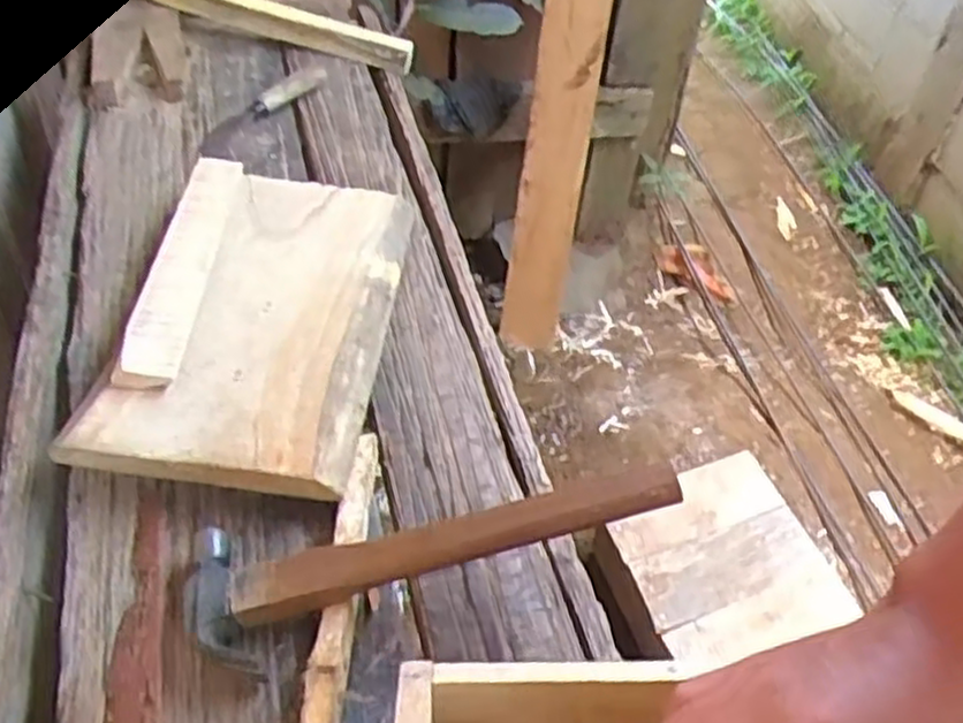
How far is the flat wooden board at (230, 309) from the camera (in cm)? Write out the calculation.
Opposite edges: (237, 161), (157, 479)
Actual size parallel to the image plane ≈ 24.4 cm
Size in the image = sqrt((237 - 157)^2 + (479 - 161)^2) = 328 px
Focal length ≈ 890 px
Distance from the camera = focal length * actual size / size in the image = 890 * 24.4 / 328 = 66.2 cm
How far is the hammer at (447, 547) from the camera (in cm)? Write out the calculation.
Opposite edges: (224, 605), (677, 477)
Actual size parallel to the image plane ≈ 26.0 cm
Size in the image = sqrt((677 - 224)^2 + (605 - 477)^2) = 471 px
Distance from the camera = focal length * actual size / size in the image = 890 * 26.0 / 471 = 49.1 cm
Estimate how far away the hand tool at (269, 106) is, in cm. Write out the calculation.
Opposite edges: (213, 157), (314, 66)
Actual size parallel to the image plane ≈ 14.2 cm
Size in the image = sqrt((314 - 213)^2 + (157 - 66)^2) = 136 px
Distance from the camera = focal length * actual size / size in the image = 890 * 14.2 / 136 = 92.9 cm
